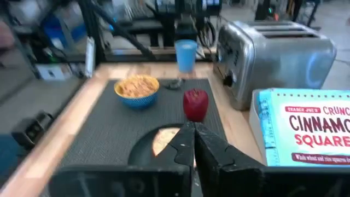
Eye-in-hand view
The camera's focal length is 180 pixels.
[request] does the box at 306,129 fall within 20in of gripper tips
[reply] Yes.
